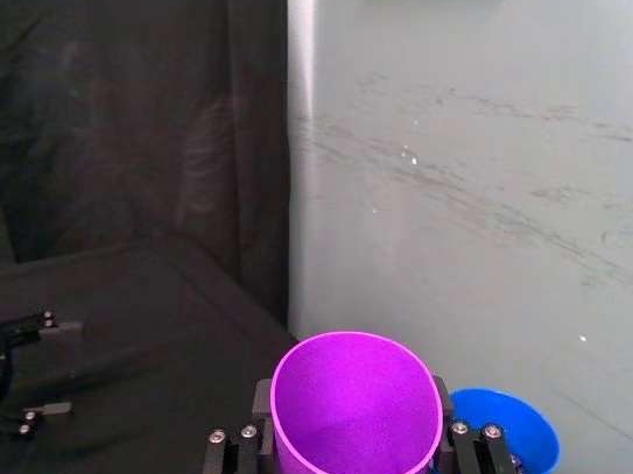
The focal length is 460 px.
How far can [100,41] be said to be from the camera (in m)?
0.704

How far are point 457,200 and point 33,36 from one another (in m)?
0.659

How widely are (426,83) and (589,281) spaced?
352 millimetres

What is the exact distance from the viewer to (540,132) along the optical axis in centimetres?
54.4

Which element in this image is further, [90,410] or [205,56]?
[205,56]

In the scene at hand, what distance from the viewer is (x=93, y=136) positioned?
75.6 centimetres

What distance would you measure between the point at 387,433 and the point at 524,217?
0.492 m

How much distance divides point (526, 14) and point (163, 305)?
0.590 m

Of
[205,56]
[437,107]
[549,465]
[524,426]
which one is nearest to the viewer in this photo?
[549,465]

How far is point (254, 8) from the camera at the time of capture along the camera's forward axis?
0.787 m

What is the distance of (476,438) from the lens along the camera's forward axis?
0.138 m

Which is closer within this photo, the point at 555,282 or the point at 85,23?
the point at 555,282

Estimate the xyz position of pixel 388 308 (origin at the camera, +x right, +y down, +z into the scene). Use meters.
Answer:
(0.136, 0.134, 0.859)

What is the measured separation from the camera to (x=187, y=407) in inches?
18.74

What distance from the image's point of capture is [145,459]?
0.413m

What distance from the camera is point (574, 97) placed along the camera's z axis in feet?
1.649

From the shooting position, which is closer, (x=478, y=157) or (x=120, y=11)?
(x=478, y=157)

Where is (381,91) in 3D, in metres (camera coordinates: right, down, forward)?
(0.108, -0.241, 0.763)

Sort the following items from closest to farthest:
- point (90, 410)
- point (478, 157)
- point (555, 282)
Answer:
1. point (90, 410)
2. point (555, 282)
3. point (478, 157)

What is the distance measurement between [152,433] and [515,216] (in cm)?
49.6

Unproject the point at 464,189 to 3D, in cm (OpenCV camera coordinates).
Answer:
(21.1, -6.8, 65.6)

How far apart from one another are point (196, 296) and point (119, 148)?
12.07 inches

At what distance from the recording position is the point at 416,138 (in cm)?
71.6
